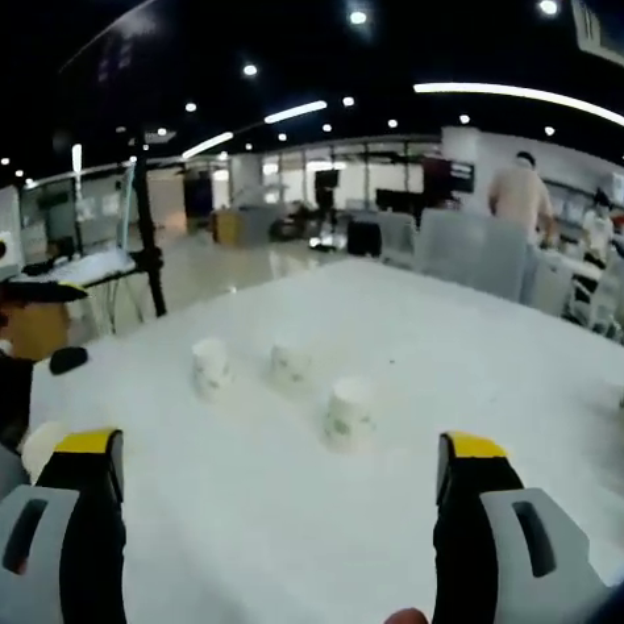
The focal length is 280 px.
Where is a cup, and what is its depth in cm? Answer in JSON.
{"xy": [212, 366], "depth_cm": 36.0}
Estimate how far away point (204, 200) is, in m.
5.526
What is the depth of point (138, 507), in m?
0.217
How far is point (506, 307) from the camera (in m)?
0.658
